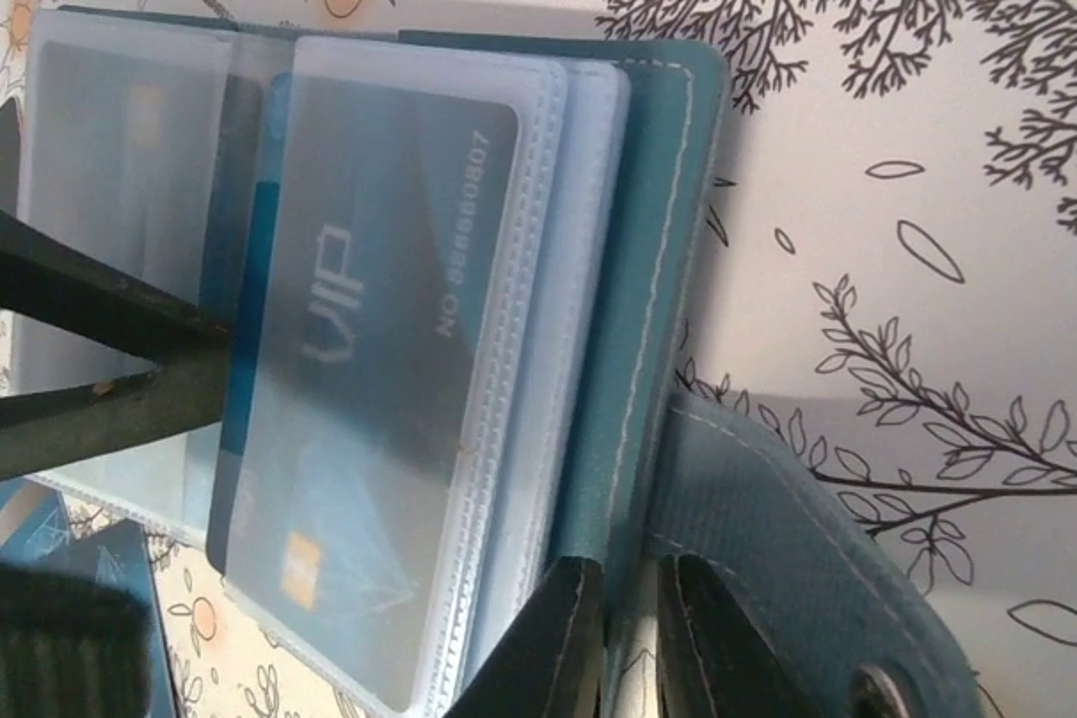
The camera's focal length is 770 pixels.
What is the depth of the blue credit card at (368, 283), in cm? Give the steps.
Physical size ≈ 8.5 cm
Edges: (310, 645), (400, 89)
Apparent size = √((400 - 310)² + (645 - 89)²) = 563 px
Distance = focal length · physical size / apparent size = 770 · 8.5 / 563 = 11.6 cm
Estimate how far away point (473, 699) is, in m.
0.060
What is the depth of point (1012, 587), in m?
0.077
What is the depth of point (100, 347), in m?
0.147
